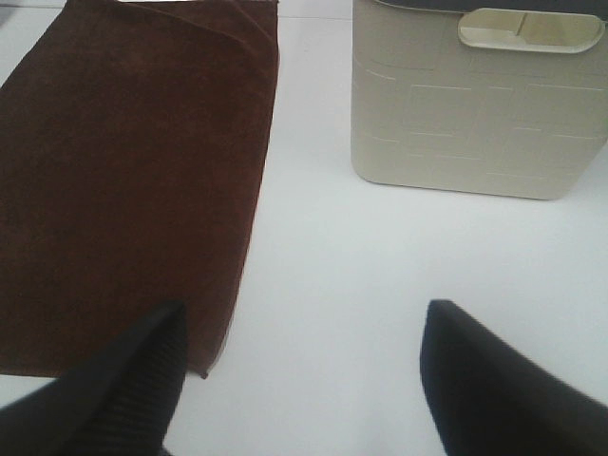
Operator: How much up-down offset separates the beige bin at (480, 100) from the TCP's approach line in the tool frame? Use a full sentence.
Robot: In the eye-in-hand camera, the up/down gap between the gripper's aim and the beige bin is 0.8 inches up.
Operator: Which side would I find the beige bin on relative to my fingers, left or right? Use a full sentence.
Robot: To reach the beige bin, the hand has to go right.
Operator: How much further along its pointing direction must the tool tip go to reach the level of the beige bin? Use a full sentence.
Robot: The approach-axis offset between the TCP and the beige bin is 10.6 inches.
